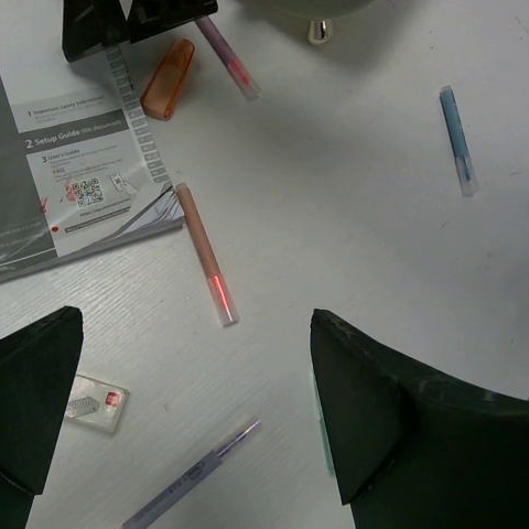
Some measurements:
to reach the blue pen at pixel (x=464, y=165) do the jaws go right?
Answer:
Yep
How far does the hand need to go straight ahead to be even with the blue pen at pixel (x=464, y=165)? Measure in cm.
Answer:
The blue pen at pixel (x=464, y=165): 26.7cm.
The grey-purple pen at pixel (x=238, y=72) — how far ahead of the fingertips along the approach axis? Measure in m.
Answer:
0.313m ahead.
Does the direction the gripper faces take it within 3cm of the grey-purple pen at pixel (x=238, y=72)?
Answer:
Nope
